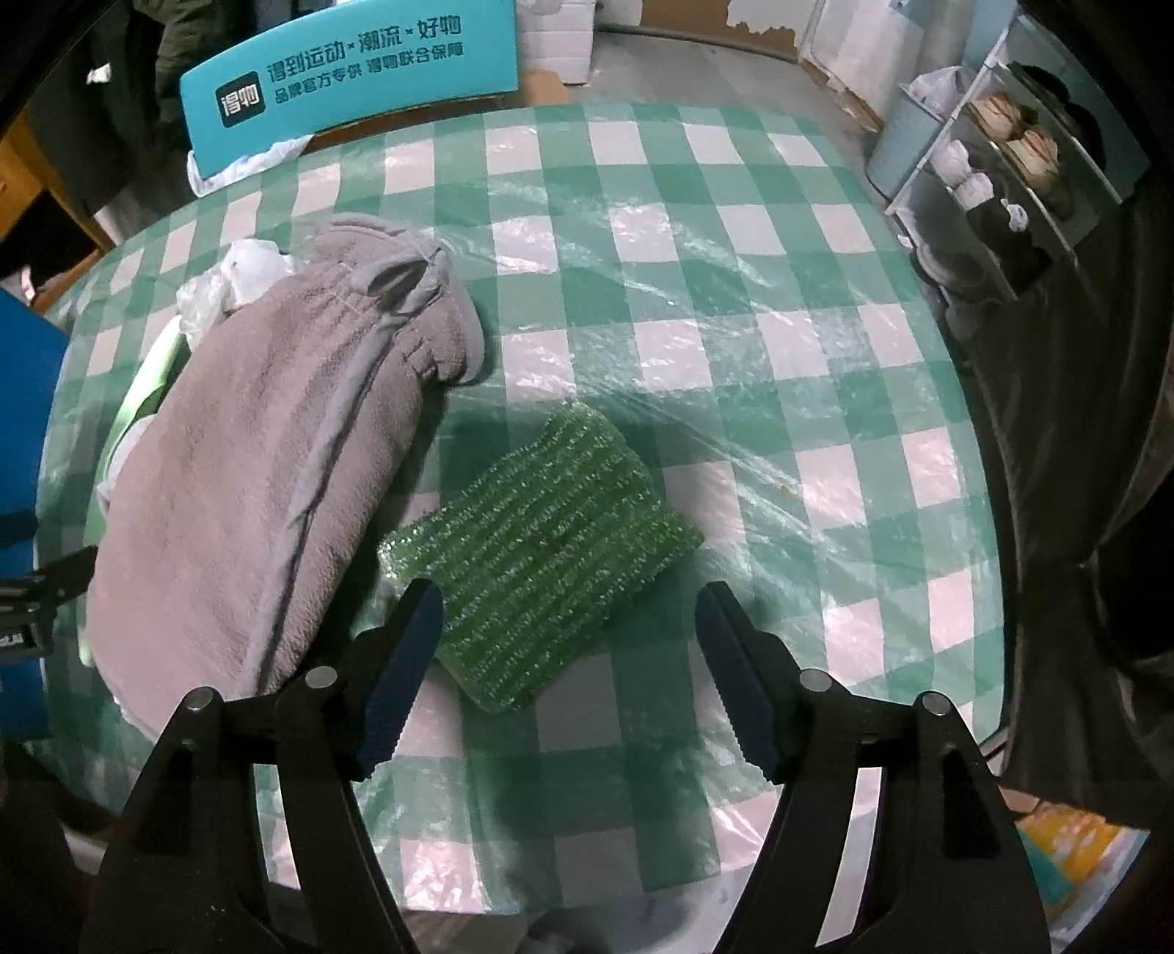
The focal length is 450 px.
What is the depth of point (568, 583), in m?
0.151
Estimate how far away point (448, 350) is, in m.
0.155
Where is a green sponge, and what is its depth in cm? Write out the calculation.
Location: (564, 528)
Edges: (476, 480), (598, 632)
Size in pixels = √((598 - 476)² + (632 - 480)²) = 195 px
Actual size ≈ 6.8 cm
Distance = focal length × actual size / size in pixels = 450 × 6.8 / 195 = 15.7 cm
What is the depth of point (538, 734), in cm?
14.4
